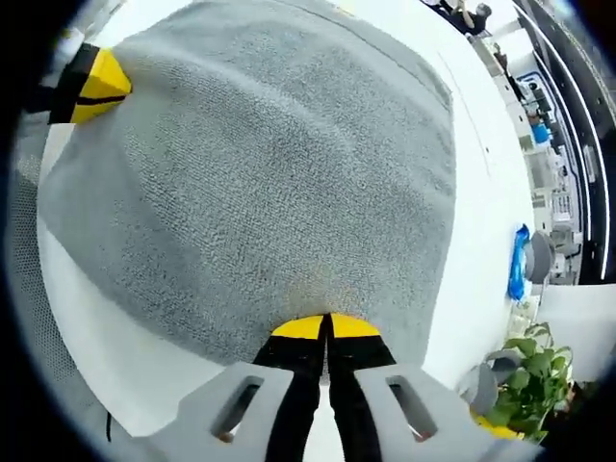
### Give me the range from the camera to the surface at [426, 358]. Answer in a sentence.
Judging by eye, the surface at [426, 358] is 15.7 cm from the camera.

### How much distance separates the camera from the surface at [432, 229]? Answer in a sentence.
The depth at the surface at [432, 229] is 15.5 cm.

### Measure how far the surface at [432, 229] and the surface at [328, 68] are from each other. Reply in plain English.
Straight-line distance, the surface at [432, 229] to the surface at [328, 68]: 15.8 cm.

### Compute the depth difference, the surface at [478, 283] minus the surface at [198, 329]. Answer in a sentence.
Along the depth axis, the surface at [478, 283] lies beyond the surface at [198, 329] by 11.8 cm.

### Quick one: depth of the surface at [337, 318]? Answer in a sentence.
The depth at the surface at [337, 318] is 10.0 cm.

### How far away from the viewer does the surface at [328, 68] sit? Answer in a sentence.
From the lens, the surface at [328, 68] is about 12.7 cm away.

